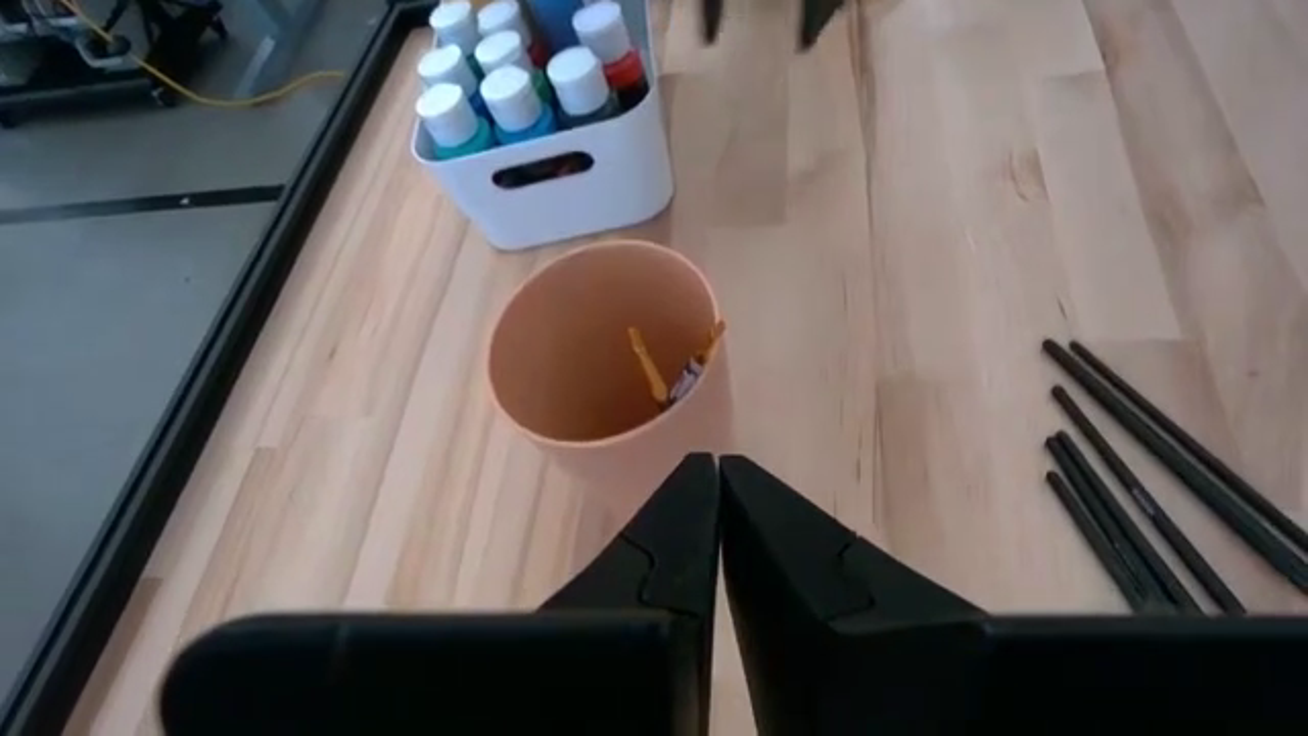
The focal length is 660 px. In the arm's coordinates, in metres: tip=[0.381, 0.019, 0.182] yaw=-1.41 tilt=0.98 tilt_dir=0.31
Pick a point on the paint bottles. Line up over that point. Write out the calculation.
Paint bottles: pixel (505, 52)
Spot straight below the gripper: (794, 692)
Offset right in the image: about -0.107 m
Offset up in the image: about 0.293 m
Image right, in the arm's axes = (cos(yaw), sin(yaw)) = (cos(-1.41), sin(-1.41)) = (0.160, -0.987)
Image up, in the arm's axes = (-sin(yaw), cos(yaw)) = (0.987, 0.160)
Move = offset right * image right + offset up * image up = -0.107 * (0.160, -0.987) + 0.293 * (0.987, 0.160) = (0.272, 0.152) m
Goal = tip + move = (0.381, 0.019) + (0.272, 0.152) = (0.653, 0.171) m
Length of the move = sqrt(0.272^2 + 0.152^2) = 0.312 m
Already lined up (within 0.02 m)? 0.312 >= 0.02, so no
